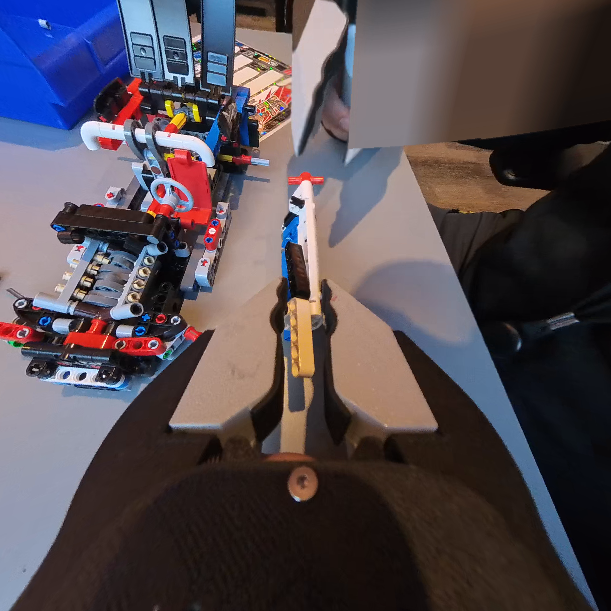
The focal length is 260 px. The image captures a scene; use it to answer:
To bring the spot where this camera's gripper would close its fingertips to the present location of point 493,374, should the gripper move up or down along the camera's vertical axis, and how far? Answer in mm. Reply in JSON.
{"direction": "down", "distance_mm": 63}

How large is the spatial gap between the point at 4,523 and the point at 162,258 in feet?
0.475

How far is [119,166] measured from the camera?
227mm

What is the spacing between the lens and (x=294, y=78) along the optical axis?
0.164 meters

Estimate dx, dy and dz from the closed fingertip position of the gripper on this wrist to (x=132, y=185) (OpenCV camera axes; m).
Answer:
(-0.137, -0.080, 0.051)

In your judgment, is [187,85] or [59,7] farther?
[59,7]

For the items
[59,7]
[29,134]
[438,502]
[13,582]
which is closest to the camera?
[438,502]

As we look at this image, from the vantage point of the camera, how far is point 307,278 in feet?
0.454

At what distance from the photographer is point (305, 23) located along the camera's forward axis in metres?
0.164

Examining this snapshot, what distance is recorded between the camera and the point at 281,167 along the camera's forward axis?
0.251 meters

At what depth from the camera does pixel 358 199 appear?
9.60 inches

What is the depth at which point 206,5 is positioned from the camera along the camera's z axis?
178mm

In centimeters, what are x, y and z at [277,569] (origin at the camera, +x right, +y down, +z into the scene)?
(-0.4, 4.1, 4.0)

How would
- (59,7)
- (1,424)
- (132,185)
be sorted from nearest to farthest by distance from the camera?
(1,424) < (132,185) < (59,7)

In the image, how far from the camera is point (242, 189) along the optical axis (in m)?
0.232

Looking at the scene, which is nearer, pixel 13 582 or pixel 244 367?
pixel 244 367

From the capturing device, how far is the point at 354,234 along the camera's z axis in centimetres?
22.3

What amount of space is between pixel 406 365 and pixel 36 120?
0.365m

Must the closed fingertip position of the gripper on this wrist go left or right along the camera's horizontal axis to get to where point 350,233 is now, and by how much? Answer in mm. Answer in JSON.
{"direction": "right", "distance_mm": 40}

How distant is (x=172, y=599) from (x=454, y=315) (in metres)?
0.211

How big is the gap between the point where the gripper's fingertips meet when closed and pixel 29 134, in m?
0.297

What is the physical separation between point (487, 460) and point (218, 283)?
0.173 metres

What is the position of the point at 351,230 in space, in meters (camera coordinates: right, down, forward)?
(0.040, -0.065, 0.225)

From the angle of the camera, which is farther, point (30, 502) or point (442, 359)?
point (442, 359)

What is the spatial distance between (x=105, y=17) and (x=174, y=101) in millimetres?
146

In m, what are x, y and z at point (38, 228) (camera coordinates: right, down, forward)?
(-0.197, -0.057, 0.189)

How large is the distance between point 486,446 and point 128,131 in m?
0.218
